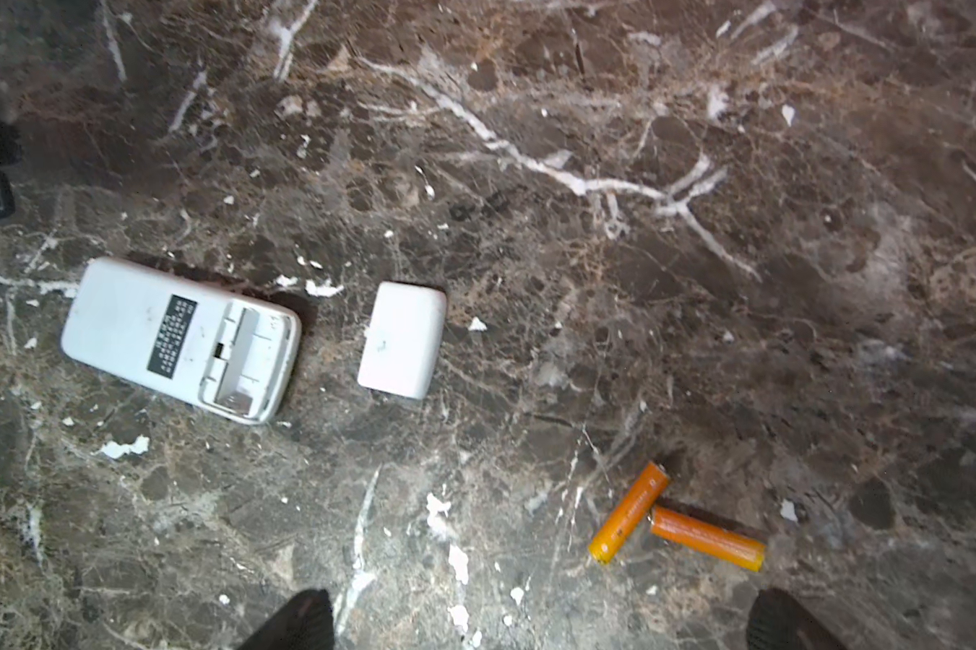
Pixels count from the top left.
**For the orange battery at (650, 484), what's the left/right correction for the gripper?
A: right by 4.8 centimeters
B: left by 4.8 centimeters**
A

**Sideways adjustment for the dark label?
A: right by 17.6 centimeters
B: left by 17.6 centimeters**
B

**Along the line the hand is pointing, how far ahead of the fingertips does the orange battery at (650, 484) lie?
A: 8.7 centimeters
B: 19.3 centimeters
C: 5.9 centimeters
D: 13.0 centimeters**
A

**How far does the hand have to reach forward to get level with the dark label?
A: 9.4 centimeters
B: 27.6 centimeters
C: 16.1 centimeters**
C

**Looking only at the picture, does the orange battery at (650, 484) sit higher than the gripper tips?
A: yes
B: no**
A

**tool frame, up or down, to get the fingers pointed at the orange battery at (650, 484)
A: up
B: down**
B

